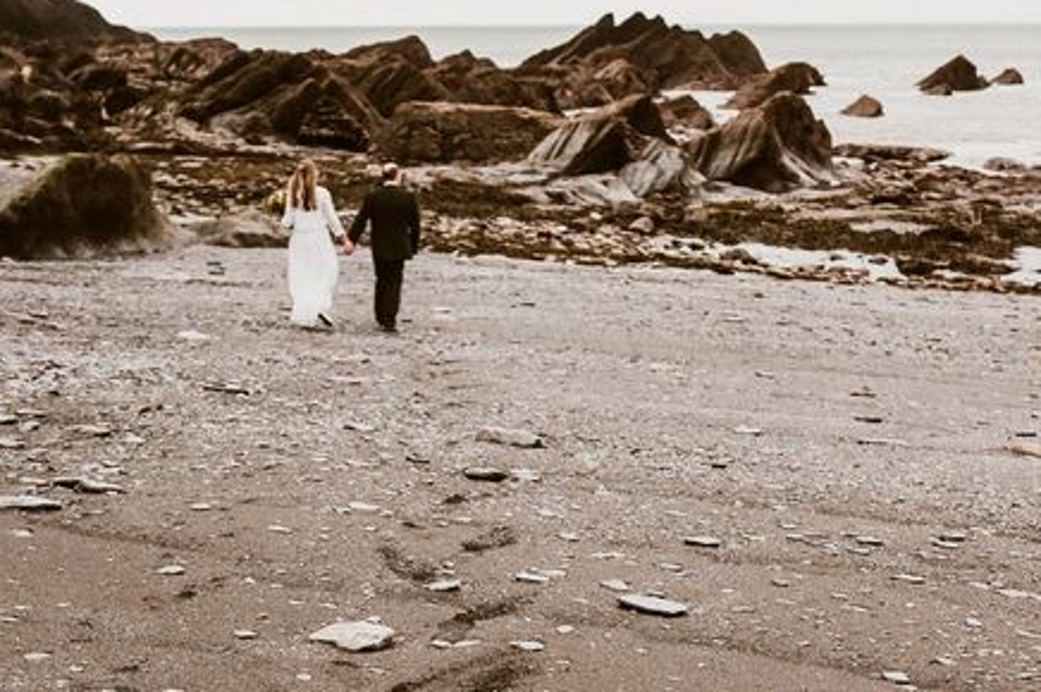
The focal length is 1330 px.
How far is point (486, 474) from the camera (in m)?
9.266
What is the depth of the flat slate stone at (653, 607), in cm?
696.5
